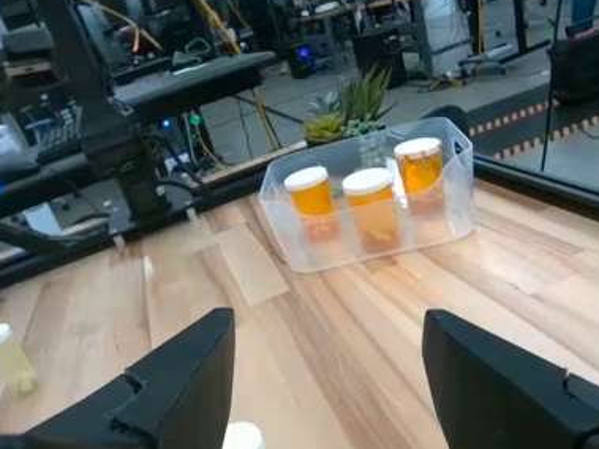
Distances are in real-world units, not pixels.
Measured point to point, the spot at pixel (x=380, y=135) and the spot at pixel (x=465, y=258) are 0.20 m apart.
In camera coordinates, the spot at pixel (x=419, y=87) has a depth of 4.50 m.
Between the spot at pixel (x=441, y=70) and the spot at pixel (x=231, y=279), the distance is 4.39 m.
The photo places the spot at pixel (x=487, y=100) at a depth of 3.67 m.
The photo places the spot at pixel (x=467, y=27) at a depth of 4.44 m.
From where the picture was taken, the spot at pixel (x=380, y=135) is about 0.59 m away.
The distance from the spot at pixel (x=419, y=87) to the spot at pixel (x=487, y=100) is 0.93 m.
